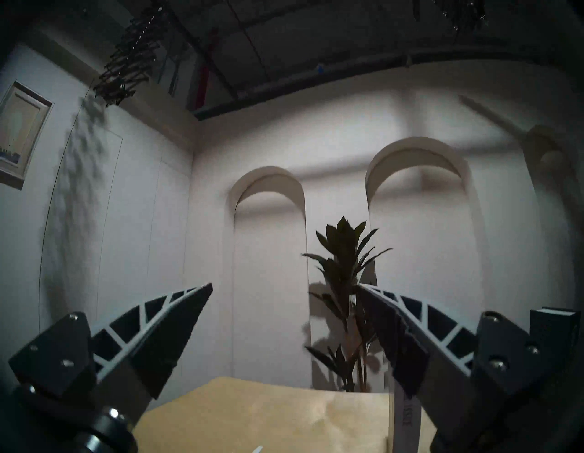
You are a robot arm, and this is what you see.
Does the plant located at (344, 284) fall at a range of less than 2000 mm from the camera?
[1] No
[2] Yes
[2] Yes
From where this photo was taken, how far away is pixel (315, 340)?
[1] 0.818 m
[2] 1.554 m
[2] 1.554 m
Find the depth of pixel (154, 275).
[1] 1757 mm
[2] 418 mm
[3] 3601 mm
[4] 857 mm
[1] 1757 mm
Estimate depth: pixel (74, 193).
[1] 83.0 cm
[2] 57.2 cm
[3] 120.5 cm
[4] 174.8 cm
[3] 120.5 cm
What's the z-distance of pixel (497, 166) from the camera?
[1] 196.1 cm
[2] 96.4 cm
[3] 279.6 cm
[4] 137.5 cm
[4] 137.5 cm
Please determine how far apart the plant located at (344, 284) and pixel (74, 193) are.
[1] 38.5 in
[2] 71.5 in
[2] 71.5 in
